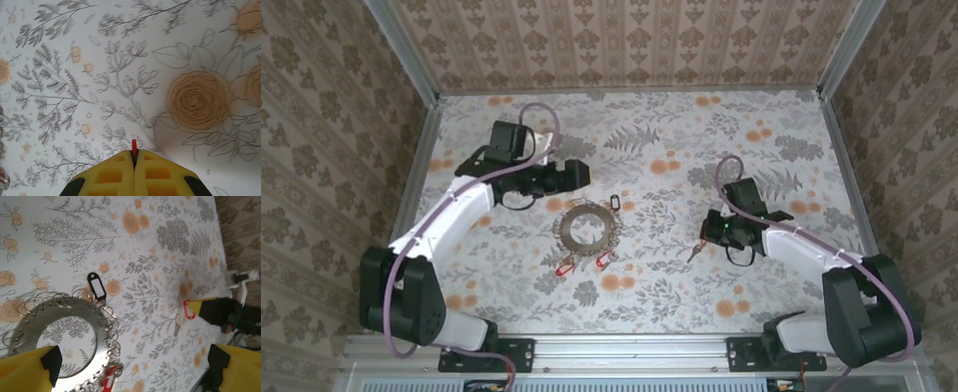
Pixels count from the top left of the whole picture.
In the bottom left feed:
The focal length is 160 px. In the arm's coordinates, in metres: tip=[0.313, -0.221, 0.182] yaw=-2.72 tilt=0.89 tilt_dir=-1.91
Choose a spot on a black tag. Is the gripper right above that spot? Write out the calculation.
Black tag: at (96, 285)
Spot straight below the gripper: (57, 333)
Gap right in the image ~ 0.055 m
Gap up in the image ~ 0.074 m
Image right, in the arm's axes = (cos(yaw), sin(yaw)) = (cos(-2.72), sin(-2.72)) = (-0.912, -0.409)
Image up, in the arm's axes = (-sin(yaw), cos(yaw)) = (0.409, -0.912)
Move = gap right * image right + gap up * image up = 0.055 * (-0.912, -0.409) + 0.074 * (0.409, -0.912) = (-0.020, -0.090) m
Goal = tip + move = (0.313, -0.221) + (-0.020, -0.090) = (0.293, -0.311) m
Length of the move = sqrt((-0.020)**2 + (-0.090)**2) = 0.092 m
Lined up (within 0.02 m)? 0.092 >= 0.02, so no
